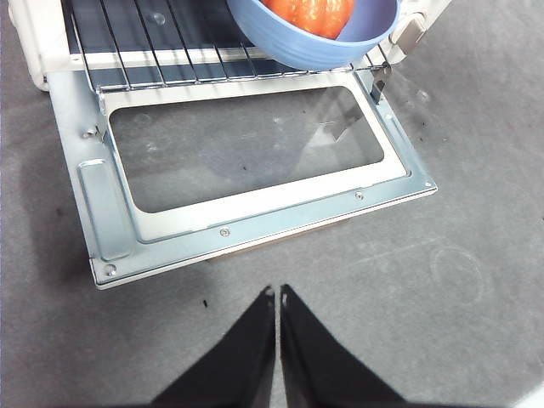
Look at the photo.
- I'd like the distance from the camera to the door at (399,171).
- 0.353 m
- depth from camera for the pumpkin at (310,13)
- 0.269 m
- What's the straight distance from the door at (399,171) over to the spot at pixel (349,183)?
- 0.058 m
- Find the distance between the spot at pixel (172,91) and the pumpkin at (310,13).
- 0.123 m
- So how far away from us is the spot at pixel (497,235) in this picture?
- 0.404 m
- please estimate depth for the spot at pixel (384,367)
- 0.300 m
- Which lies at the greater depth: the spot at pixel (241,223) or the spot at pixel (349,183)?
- the spot at pixel (349,183)
